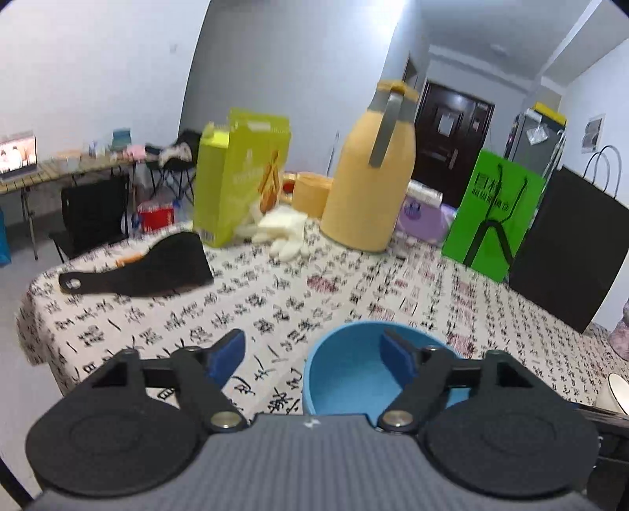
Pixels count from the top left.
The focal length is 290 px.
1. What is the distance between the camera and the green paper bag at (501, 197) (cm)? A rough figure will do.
57 cm
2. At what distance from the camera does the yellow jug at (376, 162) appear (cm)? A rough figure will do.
47 cm
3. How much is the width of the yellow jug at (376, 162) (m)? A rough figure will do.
0.14 m
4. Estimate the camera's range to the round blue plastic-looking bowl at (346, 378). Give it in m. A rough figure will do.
0.24 m
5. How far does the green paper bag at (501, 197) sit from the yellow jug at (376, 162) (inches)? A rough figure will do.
14 in
